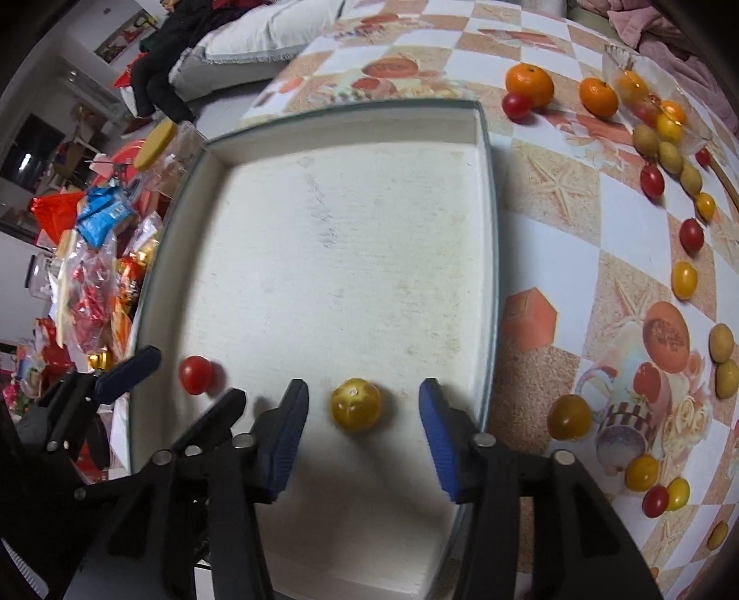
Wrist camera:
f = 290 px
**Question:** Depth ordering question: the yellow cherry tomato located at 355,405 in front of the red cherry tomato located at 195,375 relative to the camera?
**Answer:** Yes

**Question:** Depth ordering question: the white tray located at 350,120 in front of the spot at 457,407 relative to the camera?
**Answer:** No

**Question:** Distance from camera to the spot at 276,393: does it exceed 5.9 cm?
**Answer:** Yes

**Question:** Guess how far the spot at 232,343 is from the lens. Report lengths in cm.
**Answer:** 16.1 cm

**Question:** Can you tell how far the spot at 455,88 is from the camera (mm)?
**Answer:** 163 mm

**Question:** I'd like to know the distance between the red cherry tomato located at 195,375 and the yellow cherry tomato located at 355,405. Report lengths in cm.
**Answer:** 10.2 cm

